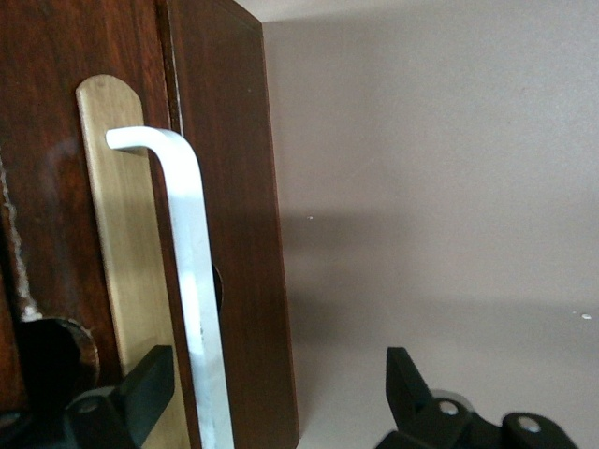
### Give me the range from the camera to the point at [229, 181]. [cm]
I'd estimate 22.2 cm.

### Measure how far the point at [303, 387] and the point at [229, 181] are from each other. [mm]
My estimate is 193 mm.

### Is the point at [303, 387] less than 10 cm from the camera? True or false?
False

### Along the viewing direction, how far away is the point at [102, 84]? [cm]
Approximately 13.6 cm.

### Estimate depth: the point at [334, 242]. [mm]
I'd estimate 279 mm.

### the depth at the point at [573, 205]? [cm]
That's 21.9 cm.

